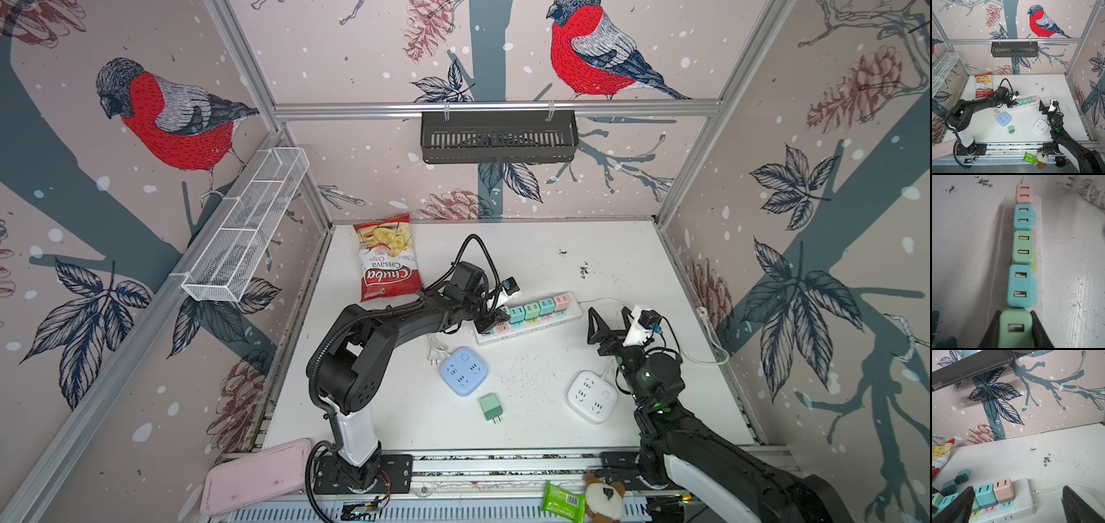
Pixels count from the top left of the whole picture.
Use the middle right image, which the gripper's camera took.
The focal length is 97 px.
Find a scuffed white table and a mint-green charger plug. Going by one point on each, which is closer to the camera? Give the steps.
Scuffed white table: at (937, 235), depth ≈ 21.6 cm
Mint-green charger plug: at (1015, 327), depth ≈ 7.4 cm
Compare the depths: 7.4 < 21.6
Closer: mint-green charger plug
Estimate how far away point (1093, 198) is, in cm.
22.9
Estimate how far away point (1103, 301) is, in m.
0.159
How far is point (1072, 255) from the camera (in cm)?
18.9
